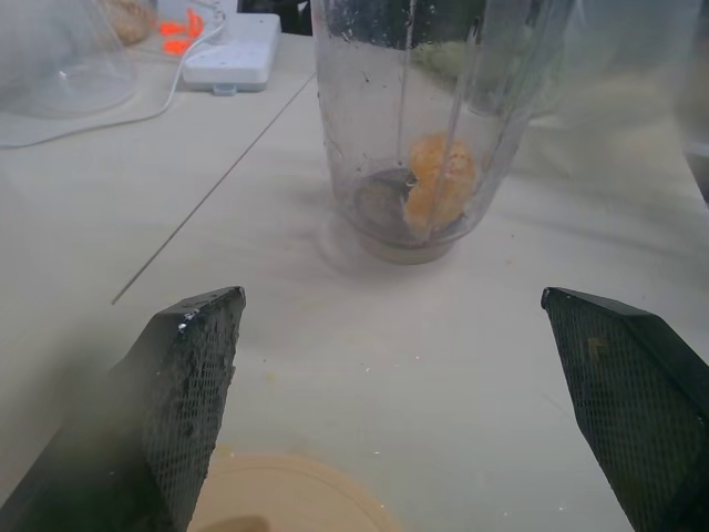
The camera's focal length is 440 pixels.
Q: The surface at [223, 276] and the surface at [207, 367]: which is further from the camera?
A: surface at [223, 276]
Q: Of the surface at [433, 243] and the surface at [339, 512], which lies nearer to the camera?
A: surface at [339, 512]
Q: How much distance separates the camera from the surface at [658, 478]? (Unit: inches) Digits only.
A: 2.5
